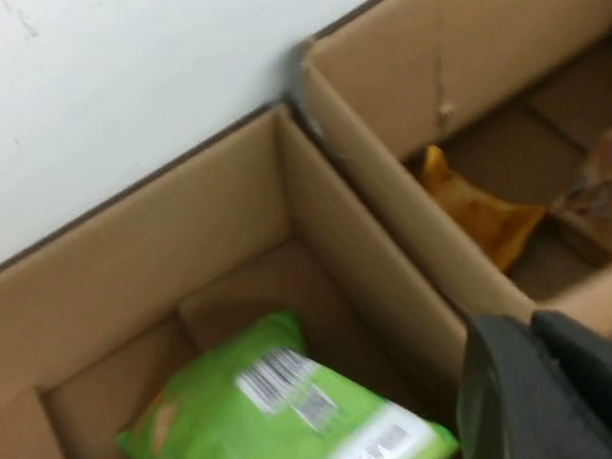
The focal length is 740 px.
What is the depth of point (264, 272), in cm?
50.4
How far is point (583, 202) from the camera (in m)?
0.465
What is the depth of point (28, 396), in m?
0.486
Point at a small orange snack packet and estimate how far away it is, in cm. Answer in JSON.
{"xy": [499, 225], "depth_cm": 46.3}
